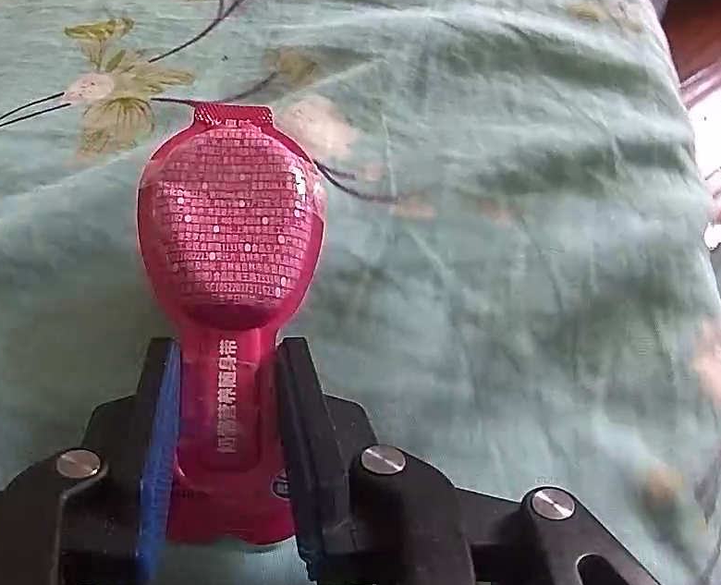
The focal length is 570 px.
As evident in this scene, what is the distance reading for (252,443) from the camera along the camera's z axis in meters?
0.113

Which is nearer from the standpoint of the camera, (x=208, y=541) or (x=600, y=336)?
(x=208, y=541)

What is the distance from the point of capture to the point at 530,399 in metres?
0.129

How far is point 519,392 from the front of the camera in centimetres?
13.0

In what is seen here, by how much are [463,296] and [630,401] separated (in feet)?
0.167

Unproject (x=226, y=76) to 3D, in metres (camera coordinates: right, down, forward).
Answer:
(-0.045, -0.074, 0.182)

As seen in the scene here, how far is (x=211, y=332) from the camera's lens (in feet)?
0.390

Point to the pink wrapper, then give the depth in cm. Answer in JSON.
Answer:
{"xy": [231, 240], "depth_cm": 12.1}

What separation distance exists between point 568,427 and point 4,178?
0.182 meters

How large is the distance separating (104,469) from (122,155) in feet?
0.383

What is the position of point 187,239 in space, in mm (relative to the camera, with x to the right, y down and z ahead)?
(-37, -11, 119)

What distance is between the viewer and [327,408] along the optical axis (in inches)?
3.91

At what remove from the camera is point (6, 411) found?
0.121 meters

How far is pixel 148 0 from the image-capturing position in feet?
0.683

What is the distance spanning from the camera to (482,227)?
0.496ft

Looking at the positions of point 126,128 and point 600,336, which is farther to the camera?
point 126,128

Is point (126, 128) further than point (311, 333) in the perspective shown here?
Yes

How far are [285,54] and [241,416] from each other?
13.0cm
